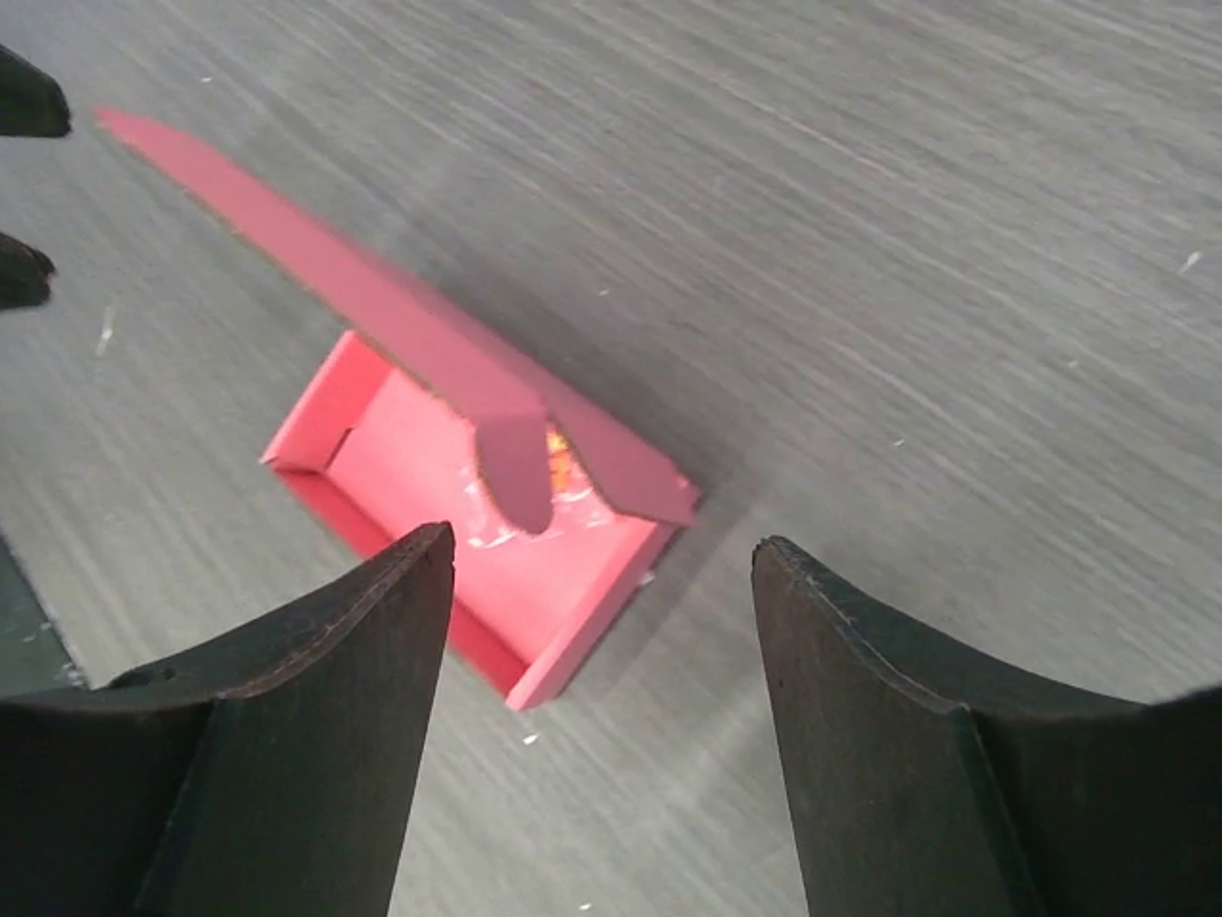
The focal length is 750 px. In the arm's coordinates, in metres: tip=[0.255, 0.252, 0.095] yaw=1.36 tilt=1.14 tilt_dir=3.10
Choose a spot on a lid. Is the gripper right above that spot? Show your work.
Lid: at (382, 306)
Spot straight below the gripper: (599, 548)
Error right in the picture ≈ -0.030 m
Error up in the picture ≈ 0.042 m
Picture right, in the arm's axes = (cos(yaw), sin(yaw)) = (cos(1.36), sin(1.36)) = (0.209, 0.978)
Picture up, in the arm's axes = (-sin(yaw), cos(yaw)) = (-0.978, 0.209)
Move = error right * picture right + error up * picture up = -0.030 * (0.209, 0.978) + 0.042 * (-0.978, 0.209) = (-0.047, -0.021) m
Target = tip + move = (0.255, 0.252) + (-0.047, -0.021) = (0.208, 0.231) m
Distance to move = sqrt((-0.047)^2 + (-0.021)^2) = 0.051 m
Lined up (within 0.02 m)? 0.051 >= 0.02, so no
